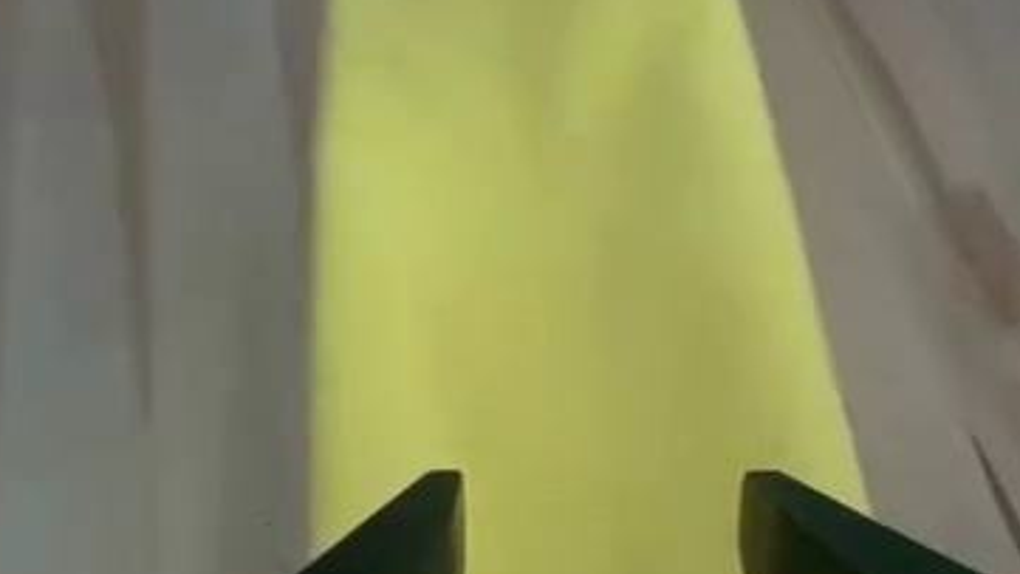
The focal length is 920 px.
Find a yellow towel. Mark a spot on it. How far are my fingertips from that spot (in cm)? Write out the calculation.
Where the fingertips would meet: pixel (626, 510), depth ≈ 10.9 cm
Yellow towel: pixel (572, 340), depth ≈ 20.3 cm
Forward = object depth − fingertip depth = 20.3 − 10.9 = 9.4 cm
Right of the fingertips ≈ -0.3 cm
Down from the fingertips ≈ -2.1 cm
Straight-line distance = √(forward² + right² + down²) = √(9.4² + (-0.3)² + (-2.1)²) = 9.6 cm
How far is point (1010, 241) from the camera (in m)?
0.188
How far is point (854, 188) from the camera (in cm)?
20.1
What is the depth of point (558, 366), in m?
0.202
